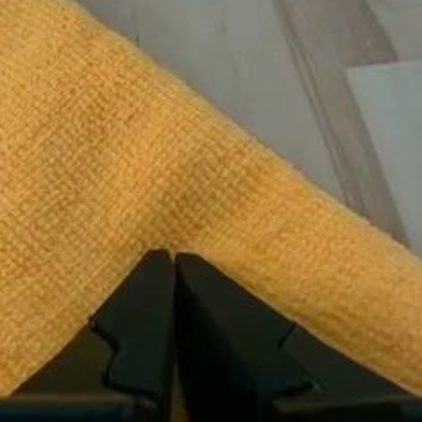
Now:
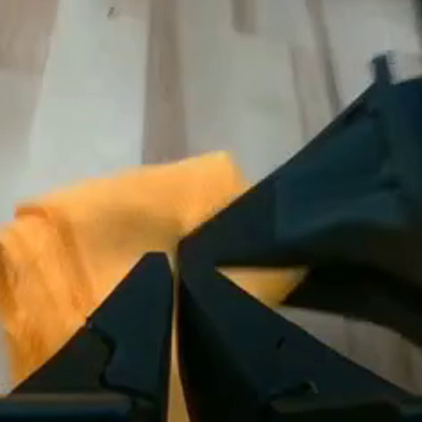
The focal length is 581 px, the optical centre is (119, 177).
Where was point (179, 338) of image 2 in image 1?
on the gripper
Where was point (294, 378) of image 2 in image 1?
on the gripper
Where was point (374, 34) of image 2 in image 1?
out of view
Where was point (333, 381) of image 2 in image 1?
on the gripper
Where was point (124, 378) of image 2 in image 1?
on the gripper
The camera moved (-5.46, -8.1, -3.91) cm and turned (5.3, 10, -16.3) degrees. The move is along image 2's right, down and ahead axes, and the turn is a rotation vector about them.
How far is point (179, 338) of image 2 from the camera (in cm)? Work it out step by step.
Match in image 1: it moves with the camera, so can't triangulate
Depth ≈ 9.1 cm
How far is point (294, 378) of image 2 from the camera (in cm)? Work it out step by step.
Match in image 1: it moves with the camera, so can't triangulate
Depth ≈ 6.1 cm
